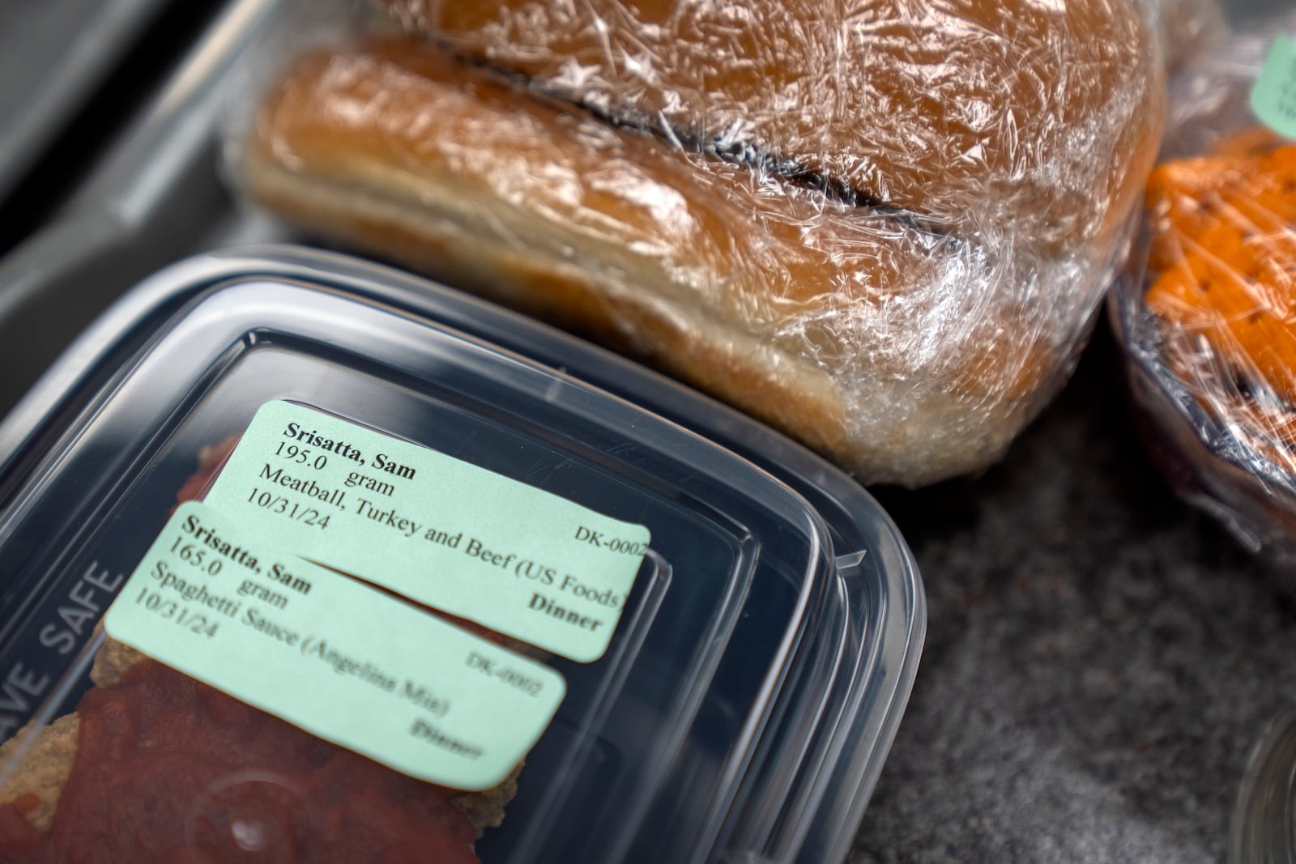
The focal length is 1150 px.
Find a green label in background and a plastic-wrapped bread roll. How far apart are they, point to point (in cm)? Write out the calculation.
Green label in background: pixel (334, 653), depth ≈ 17.0 cm
Plastic-wrapped bread roll: pixel (678, 255), depth ≈ 19.6 cm
Difference in the image plane ≈ 8.1 cm
Depth difference = 19.6 − 17.0 = 2.6 cm
Total distance = √(difference in the image plane² + depth difference²) = √(8.1² + 2.6²) = 8.5 cm
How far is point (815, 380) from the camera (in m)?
0.195
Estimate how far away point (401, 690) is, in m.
0.168
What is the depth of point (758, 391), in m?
0.202
